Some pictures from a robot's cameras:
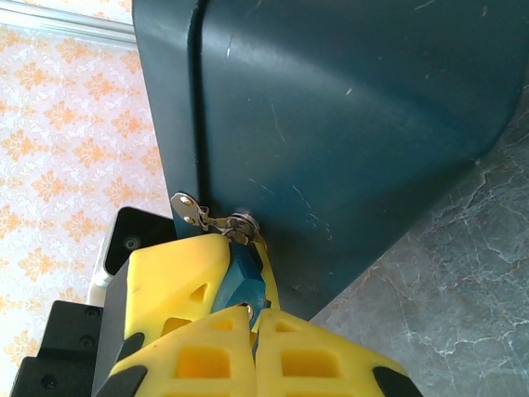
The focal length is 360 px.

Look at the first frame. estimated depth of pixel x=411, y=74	6.3 cm.
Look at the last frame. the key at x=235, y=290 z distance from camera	10.4 cm.
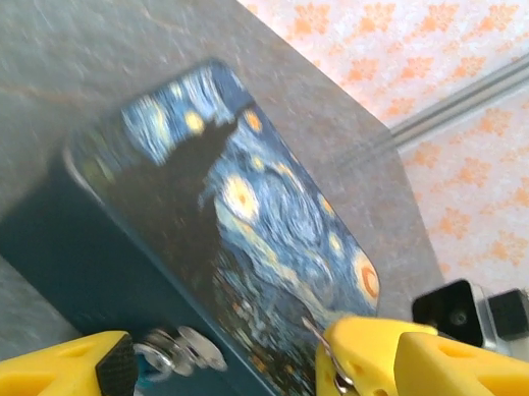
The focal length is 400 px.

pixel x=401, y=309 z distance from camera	45.5 cm.
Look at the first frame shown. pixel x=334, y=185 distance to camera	8.7 cm.
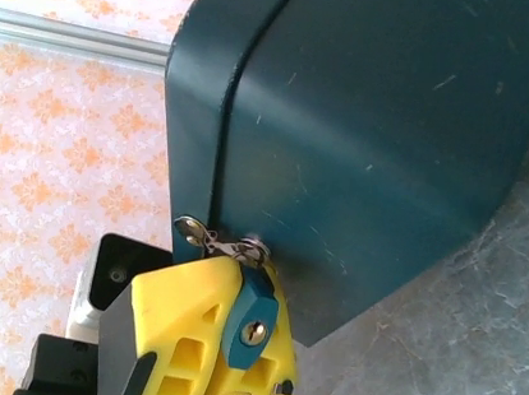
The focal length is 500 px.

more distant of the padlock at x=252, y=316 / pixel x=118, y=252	Pixel x=118, y=252.
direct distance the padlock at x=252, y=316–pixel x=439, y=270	13.2 cm.
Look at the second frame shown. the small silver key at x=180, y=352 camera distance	15.4 cm.
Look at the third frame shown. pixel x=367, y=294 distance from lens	14.7 cm.
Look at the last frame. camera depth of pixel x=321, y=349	35.8 cm.
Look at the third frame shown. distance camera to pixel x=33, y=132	77.5 cm.
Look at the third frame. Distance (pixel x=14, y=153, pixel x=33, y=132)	4.3 cm.
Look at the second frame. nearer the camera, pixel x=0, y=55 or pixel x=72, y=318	Pixel x=72, y=318.
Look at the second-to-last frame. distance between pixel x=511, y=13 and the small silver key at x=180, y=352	66.5 cm.
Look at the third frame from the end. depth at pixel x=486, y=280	16.4 cm.
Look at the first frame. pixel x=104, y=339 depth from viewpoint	12.7 cm.
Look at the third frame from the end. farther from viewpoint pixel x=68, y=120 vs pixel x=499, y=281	Pixel x=68, y=120.
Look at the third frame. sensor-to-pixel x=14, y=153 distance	75.7 cm.
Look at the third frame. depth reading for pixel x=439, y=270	24.2 cm.
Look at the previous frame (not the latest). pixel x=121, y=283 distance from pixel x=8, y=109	11.7 cm.
